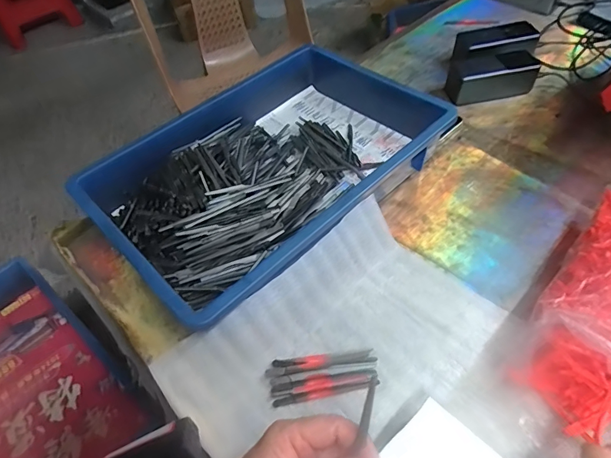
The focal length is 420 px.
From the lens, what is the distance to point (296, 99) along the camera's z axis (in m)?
0.693

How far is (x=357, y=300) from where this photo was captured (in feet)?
1.519

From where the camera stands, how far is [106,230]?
45.4 cm

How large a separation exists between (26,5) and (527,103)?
203.9 centimetres

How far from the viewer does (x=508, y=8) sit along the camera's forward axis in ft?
2.704

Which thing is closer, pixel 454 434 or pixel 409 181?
pixel 454 434

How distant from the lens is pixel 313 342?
0.438 metres

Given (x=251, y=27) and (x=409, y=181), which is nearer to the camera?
(x=409, y=181)

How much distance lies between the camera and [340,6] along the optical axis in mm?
2022

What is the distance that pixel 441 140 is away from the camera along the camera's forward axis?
60.8cm

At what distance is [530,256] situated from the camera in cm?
48.6

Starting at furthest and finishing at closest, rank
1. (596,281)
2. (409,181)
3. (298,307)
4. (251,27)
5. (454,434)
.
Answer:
(251,27) → (409,181) → (298,307) → (596,281) → (454,434)

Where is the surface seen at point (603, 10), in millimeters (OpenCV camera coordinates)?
(550, -404, 769)

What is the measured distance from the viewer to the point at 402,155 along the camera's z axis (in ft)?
1.631

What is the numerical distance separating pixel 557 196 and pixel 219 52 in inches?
31.89

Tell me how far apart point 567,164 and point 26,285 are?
0.907 meters

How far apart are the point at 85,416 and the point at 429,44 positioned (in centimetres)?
85.2

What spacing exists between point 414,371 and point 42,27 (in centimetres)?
235.5

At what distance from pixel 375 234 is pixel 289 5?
2.345ft

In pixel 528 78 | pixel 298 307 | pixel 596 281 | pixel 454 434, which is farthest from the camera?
pixel 528 78

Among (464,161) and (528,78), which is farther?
(528,78)

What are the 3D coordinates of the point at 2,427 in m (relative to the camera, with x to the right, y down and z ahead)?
(-0.446, 0.292, 0.613)

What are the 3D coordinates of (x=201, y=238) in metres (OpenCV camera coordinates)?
(-0.114, 0.010, 0.453)
